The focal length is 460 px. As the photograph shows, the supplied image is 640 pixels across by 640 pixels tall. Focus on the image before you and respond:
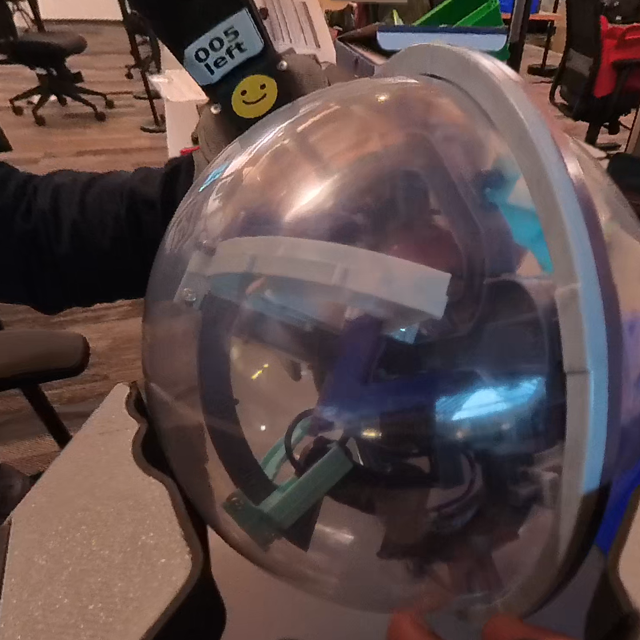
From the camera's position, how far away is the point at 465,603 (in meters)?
0.092

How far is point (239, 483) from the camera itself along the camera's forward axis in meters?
0.108

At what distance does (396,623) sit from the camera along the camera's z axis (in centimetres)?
14.2

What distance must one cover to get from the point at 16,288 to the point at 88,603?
422 millimetres

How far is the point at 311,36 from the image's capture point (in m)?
1.527

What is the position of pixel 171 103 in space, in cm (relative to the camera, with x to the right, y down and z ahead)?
(-28.8, -43.7, 117.0)

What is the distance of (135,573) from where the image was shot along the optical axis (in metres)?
0.070

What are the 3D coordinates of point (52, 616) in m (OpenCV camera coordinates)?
(-0.036, 0.042, 0.065)

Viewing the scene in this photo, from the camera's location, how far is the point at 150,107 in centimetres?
456.4

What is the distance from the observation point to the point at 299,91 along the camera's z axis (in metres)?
0.264

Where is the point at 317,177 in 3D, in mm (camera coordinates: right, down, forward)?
(2, -31, 114)

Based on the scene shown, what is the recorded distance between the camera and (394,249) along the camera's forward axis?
0.100 m

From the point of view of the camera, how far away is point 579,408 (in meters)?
0.075
